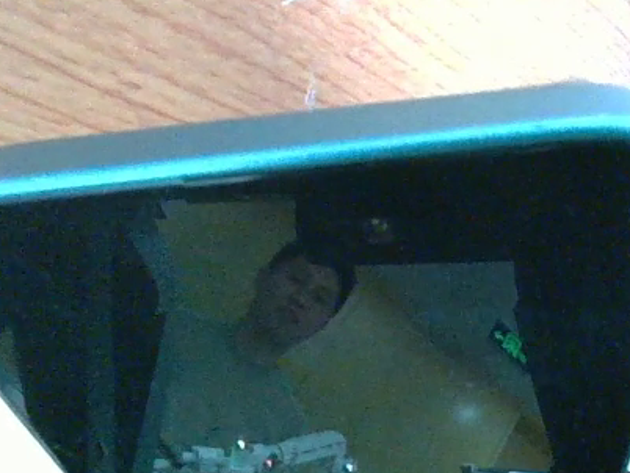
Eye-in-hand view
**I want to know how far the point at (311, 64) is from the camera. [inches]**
5 in

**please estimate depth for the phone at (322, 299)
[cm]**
6 cm

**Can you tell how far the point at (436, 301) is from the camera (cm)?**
6 cm

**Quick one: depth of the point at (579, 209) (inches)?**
2 in

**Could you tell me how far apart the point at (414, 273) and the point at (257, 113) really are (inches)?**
3 in

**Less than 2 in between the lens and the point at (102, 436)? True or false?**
False

